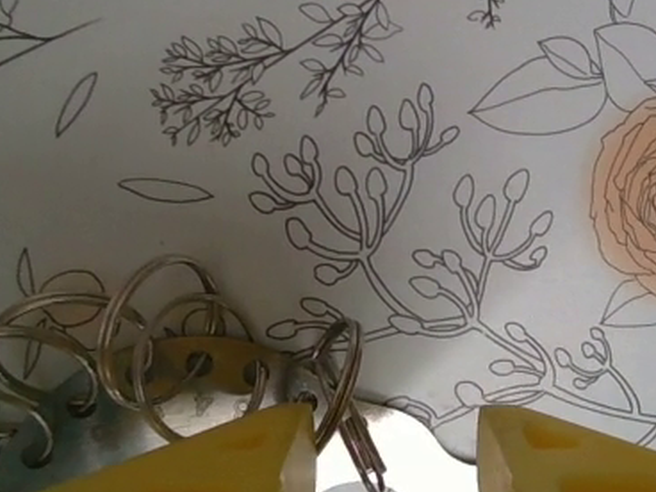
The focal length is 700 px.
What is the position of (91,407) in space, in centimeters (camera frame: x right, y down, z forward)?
(-3.7, 2.5, 11.4)

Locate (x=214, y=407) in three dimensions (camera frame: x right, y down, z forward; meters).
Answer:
(-0.018, 0.026, 0.118)

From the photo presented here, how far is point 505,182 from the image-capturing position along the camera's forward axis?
11.9cm

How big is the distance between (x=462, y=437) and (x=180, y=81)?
78 mm

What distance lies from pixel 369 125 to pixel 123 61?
0.040 metres

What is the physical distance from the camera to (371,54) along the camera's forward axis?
112 mm

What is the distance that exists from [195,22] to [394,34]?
3.2 centimetres

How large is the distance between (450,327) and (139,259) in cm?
5.3

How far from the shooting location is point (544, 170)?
0.120 meters

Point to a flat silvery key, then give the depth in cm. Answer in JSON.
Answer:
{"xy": [407, 473], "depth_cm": 12.5}

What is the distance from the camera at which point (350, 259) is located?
0.117 m

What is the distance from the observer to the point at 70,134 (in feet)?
0.354

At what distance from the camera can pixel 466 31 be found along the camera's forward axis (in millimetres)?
114

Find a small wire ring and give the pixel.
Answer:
(341, 398)

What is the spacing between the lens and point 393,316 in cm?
12.0

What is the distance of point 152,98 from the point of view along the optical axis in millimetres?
109
